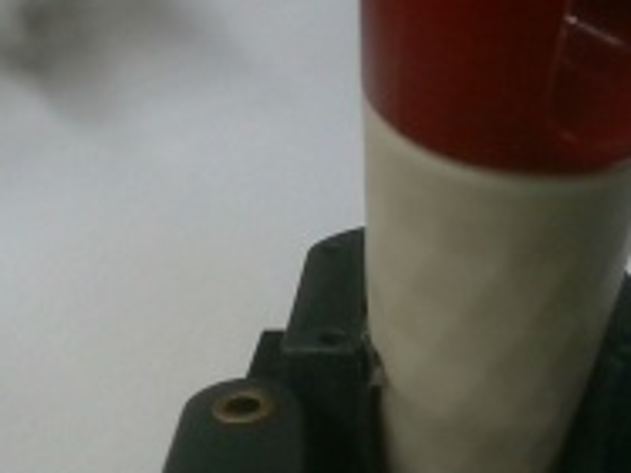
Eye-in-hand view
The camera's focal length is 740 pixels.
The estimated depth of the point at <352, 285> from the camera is 9.1 centimeters.
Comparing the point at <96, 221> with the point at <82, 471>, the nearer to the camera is the point at <82, 471>.
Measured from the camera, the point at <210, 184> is 36.8 centimeters away.
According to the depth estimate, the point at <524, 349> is 6.8 centimeters from the camera.
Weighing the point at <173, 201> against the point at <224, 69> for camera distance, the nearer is the point at <173, 201>.
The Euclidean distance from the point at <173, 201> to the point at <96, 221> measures 3.8 centimeters.
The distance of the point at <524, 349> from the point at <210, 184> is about 31.0 centimeters.
